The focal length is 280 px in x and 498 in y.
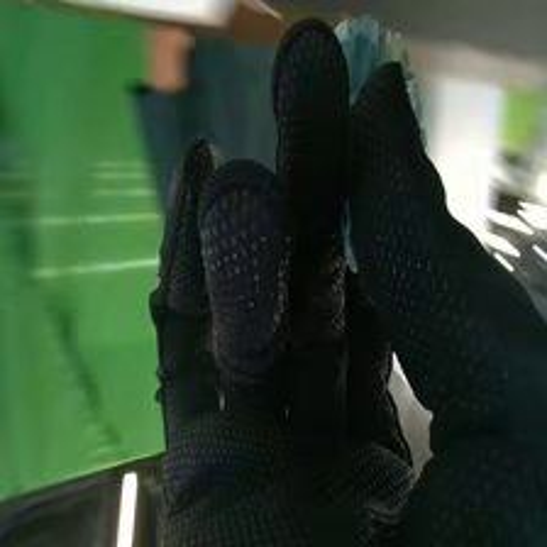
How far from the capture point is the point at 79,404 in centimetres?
121.2

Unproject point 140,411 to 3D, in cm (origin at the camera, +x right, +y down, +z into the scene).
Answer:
(-67.1, 38.9, 135.8)

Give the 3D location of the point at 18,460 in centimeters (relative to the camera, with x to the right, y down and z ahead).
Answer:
(-106.7, 43.9, 113.5)

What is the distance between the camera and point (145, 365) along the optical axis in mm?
1336

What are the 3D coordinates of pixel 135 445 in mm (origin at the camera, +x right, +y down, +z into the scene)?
(-704, 490, 1371)

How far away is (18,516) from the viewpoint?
2.078m

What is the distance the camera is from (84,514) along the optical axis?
7.221ft

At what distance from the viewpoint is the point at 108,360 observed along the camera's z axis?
4.087ft

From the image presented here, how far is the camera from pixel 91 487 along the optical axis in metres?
2.321

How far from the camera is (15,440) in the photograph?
111.5 cm

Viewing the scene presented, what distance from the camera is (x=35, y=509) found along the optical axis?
6.969ft

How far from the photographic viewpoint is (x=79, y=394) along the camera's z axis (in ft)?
3.954
